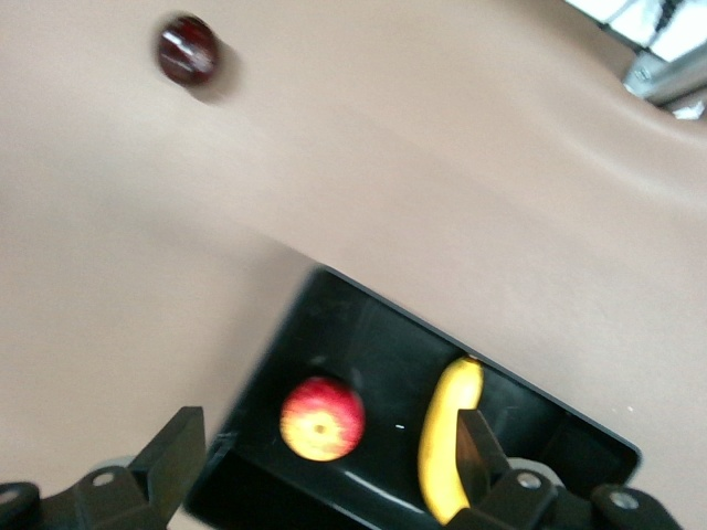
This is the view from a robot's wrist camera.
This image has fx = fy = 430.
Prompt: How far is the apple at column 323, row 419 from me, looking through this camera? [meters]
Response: Estimated at 0.384 m.

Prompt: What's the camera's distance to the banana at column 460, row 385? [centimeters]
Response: Its depth is about 41.7 cm.

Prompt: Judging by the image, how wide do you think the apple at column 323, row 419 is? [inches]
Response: roughly 3.0 in

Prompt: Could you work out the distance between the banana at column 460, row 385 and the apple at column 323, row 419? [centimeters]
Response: Approximately 13.7 cm.

